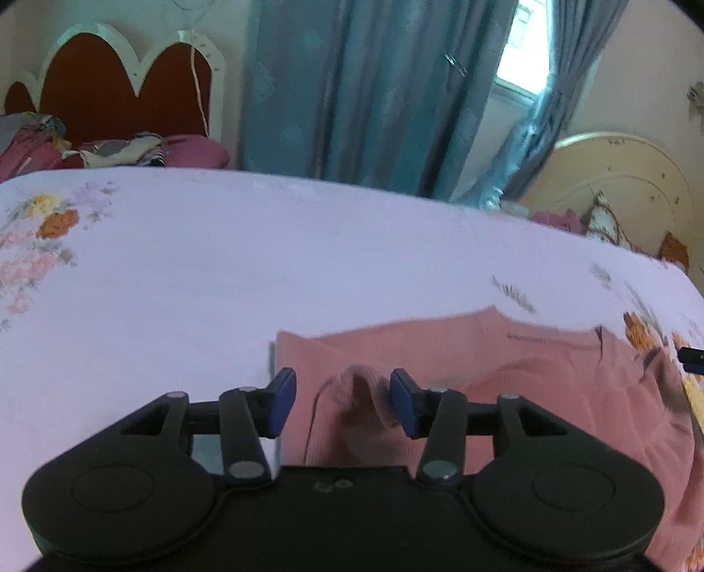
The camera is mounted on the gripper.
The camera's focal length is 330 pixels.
> Say the depth of the spot at pixel (x=269, y=89).
In this image, the depth of the spot at pixel (x=269, y=89) is roughly 0.976 m.
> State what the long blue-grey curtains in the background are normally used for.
They are used to cover a window and block light or give privacy.
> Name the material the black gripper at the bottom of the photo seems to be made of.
Black plastic
> Estimate the distance between the camera and the teal curtain seen at (x=374, y=87).
Seen from the camera, the teal curtain seen at (x=374, y=87) lies at a depth of 0.997 m.
> What is the Euclidean distance between the spot at pixel (x=240, y=97) and the teal curtain seen at (x=374, y=87)?
Taking depth into account, the spot at pixel (x=240, y=97) and the teal curtain seen at (x=374, y=87) are 0.507 m apart.
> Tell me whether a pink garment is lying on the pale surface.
Yes, a pink garment is lying on the pale surface.
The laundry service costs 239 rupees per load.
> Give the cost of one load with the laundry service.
239 rupees
> Which would the camera see as farther away: the spot at pixel (x=379, y=256) or the spot at pixel (x=104, y=127)?
Comparing the spot at pixel (x=104, y=127) and the spot at pixel (x=379, y=256), the more distant object is the spot at pixel (x=104, y=127).
